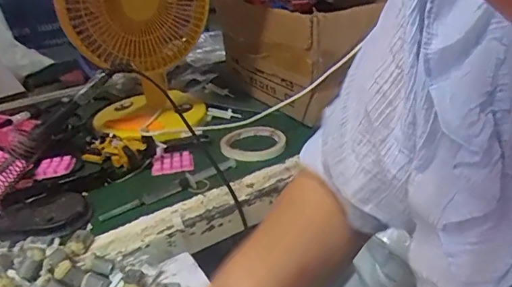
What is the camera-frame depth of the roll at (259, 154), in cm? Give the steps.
Edges: (219, 145), (286, 139)
True span parallel to the image plane ~ 10.4 cm
Span in pixels = sqrt((286 - 219)**2 + (145 - 139)**2) = 67 px
Focal length ~ 440 px
Distance from the camera = focal length * true span / span in pixels = 440 * 10.4 / 67 = 68.3 cm
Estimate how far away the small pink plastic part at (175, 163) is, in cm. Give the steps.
Edges: (151, 166), (193, 161)
True span parallel to the image plane ~ 6.1 cm
Span in pixels = sqrt((193 - 151)**2 + (166 - 161)**2) = 42 px
Distance from the camera = focal length * true span / span in pixels = 440 * 6.1 / 42 = 63.9 cm
